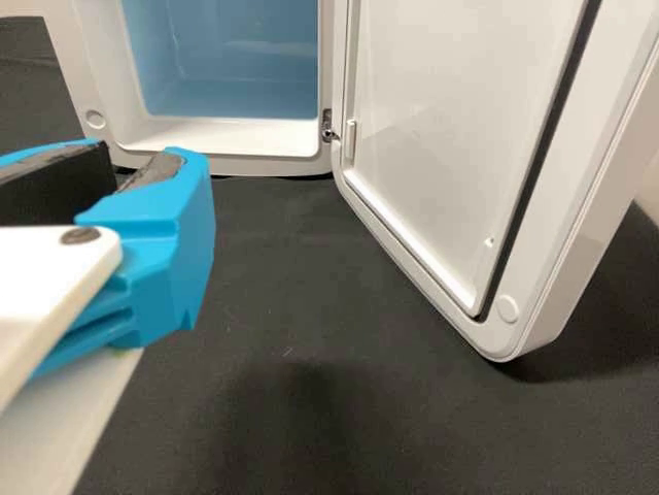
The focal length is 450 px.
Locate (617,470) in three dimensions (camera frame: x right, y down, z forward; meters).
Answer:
(0.160, 0.122, 0.248)

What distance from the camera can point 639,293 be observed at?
13.88 inches

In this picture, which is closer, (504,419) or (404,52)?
(504,419)

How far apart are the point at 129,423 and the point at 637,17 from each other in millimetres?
318

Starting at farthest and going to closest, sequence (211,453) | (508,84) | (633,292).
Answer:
(633,292), (211,453), (508,84)

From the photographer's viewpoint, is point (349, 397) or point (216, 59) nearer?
point (349, 397)

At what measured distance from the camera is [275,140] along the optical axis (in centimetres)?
50.1

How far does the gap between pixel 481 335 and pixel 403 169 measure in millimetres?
135

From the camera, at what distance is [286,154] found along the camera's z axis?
478 mm

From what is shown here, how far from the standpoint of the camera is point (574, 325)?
0.330 meters

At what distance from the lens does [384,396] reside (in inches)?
11.20

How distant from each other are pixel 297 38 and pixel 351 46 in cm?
29.2

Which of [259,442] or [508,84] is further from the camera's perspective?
[259,442]

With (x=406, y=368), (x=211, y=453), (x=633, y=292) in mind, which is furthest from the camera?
(x=633, y=292)

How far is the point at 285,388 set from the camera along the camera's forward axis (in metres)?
0.289

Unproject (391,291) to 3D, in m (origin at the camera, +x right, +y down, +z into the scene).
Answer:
(0.053, 0.034, 0.358)

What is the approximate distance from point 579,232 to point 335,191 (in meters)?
0.285

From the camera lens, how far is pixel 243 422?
0.892ft

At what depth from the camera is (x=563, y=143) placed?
0.205 m

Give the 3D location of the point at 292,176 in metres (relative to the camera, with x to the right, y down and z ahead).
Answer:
(-0.036, -0.079, 0.494)

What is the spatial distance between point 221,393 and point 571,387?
0.223m

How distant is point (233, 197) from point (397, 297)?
211 millimetres

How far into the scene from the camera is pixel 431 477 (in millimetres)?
246
